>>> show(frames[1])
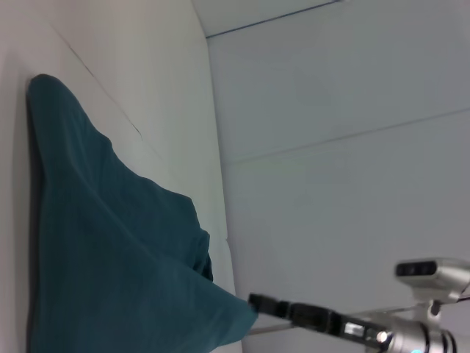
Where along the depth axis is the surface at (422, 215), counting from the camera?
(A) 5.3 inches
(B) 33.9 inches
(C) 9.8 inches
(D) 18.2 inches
(B)
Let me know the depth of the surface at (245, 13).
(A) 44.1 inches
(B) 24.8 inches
(A)
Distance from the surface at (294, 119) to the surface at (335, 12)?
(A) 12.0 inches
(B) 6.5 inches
(A)
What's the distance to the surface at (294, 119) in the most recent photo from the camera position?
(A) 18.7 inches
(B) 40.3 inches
(B)
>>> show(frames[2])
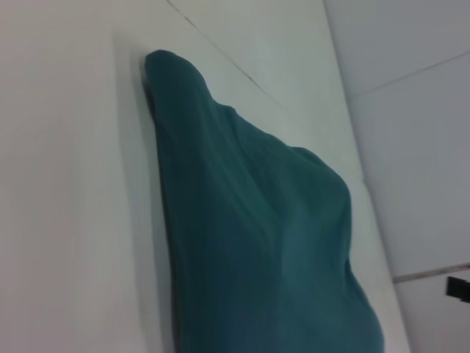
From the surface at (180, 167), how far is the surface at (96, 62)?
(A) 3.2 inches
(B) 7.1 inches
(A)
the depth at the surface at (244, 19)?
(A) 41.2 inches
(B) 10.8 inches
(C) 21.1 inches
(C)
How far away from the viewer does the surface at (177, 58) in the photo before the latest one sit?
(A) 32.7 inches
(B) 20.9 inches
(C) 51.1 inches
(A)
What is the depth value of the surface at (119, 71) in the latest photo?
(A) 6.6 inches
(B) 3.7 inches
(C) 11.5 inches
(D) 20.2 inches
(C)
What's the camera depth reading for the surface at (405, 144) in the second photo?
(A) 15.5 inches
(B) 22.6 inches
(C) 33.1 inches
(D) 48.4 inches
(C)
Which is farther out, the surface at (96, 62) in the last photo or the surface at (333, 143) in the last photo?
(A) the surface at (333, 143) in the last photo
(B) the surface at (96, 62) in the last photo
(A)
